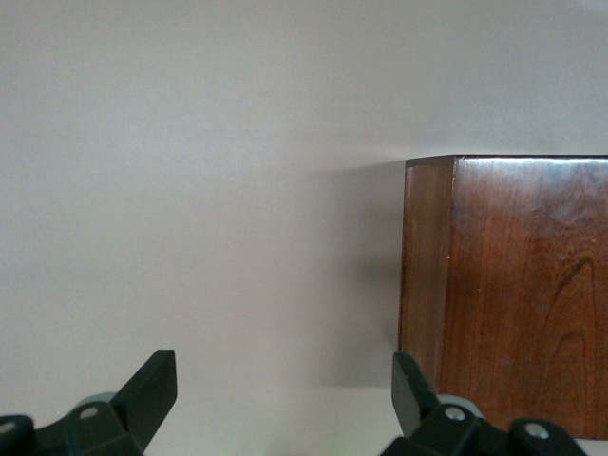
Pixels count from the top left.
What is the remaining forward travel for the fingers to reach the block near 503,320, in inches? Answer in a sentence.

The approach-axis offset between the TCP and the block near 503,320 is 10.2 inches.

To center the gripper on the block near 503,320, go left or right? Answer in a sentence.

For alignment with the block near 503,320, the direction of travel is right.

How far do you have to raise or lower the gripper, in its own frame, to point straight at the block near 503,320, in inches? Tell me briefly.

The gripper should go 2.5 inches down.

